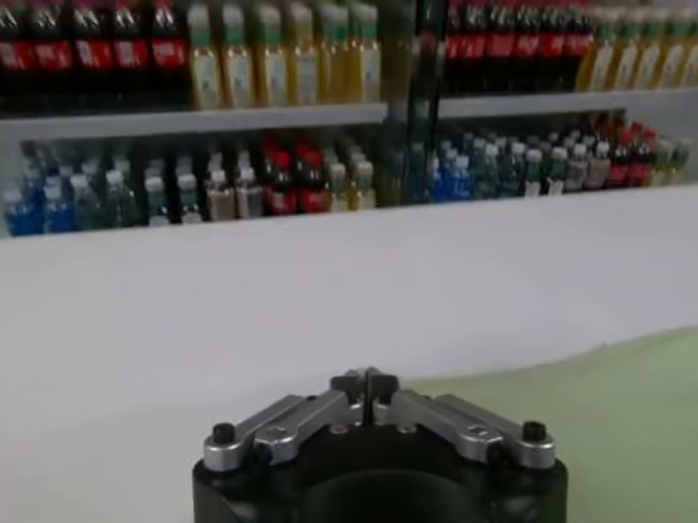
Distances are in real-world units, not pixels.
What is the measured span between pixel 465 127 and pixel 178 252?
1.23 metres

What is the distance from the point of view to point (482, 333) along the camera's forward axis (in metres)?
0.29

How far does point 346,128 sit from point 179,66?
19.71 inches

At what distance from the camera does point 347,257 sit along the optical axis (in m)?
0.36

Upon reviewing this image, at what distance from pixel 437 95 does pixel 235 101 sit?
444mm

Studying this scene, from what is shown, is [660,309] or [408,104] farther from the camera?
[408,104]

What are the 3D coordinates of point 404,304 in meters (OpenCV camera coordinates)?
(0.036, 0.029, 0.312)

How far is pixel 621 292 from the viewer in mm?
333

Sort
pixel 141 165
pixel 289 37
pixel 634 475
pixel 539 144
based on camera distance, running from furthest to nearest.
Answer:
1. pixel 539 144
2. pixel 141 165
3. pixel 289 37
4. pixel 634 475

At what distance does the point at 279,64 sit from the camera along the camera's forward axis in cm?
102.3

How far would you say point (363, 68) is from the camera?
1.07 meters

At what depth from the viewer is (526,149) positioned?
4.342ft

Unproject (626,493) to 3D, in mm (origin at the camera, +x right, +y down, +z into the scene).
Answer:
(120, 101, 204)

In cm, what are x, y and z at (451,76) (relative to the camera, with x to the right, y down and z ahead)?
(24.7, -44.9, 114.9)

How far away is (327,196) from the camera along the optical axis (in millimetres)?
1192

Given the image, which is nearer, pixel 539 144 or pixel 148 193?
pixel 148 193

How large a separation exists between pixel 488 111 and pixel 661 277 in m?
0.93

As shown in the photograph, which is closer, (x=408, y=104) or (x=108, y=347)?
(x=108, y=347)

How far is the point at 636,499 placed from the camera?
0.661 ft

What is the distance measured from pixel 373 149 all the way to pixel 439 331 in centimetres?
101.5

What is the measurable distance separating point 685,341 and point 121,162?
3.694ft

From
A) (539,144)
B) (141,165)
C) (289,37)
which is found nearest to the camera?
(289,37)

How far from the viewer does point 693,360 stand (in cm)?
27.7
